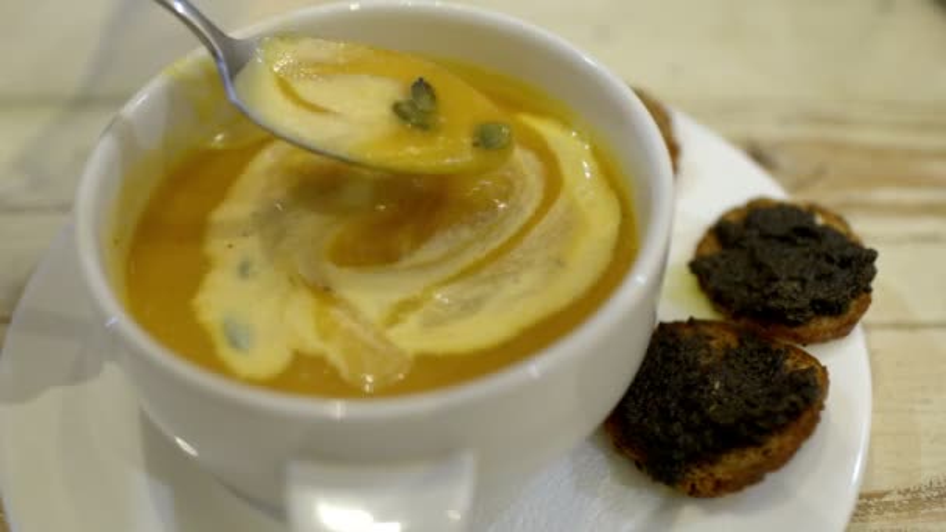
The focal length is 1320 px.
Prompt: Guess how far the toasted bread slice near (718, 406) is from the lens.
Response: 259 mm.

Prompt: From where this photo was taken, how far away is point (395, 25)?
Response: 286 mm.

Prompt: how far away is point (528, 388) from the camera in this shot
Response: 212 mm.

Prompt: Distance of point (545, 325) from the lens?
Response: 241 mm.

